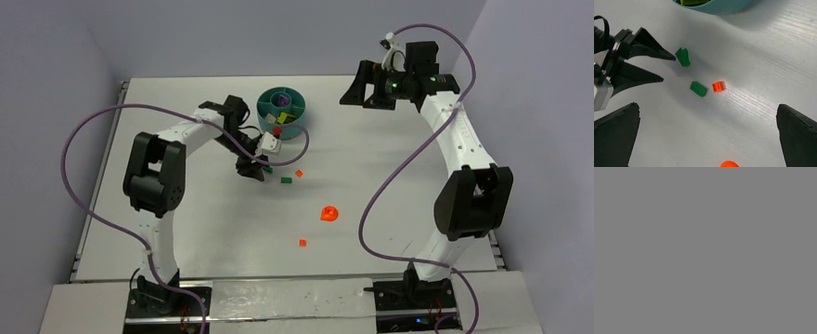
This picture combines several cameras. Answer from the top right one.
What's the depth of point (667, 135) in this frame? Estimated at 0.508 m.
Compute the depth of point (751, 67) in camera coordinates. It's roughly 0.381 m from the lens.
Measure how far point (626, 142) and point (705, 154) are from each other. It comes to 0.334 m.
